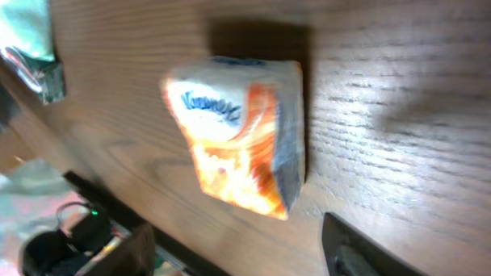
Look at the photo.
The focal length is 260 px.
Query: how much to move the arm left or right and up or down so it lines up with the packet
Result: Centering the claw on the packet means moving it 0.1 centimetres to the right and 4.8 centimetres up.
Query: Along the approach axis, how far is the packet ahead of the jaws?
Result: Along the gripper's pointing direction, the packet lies ahead of the fingertips by 1.8 centimetres.
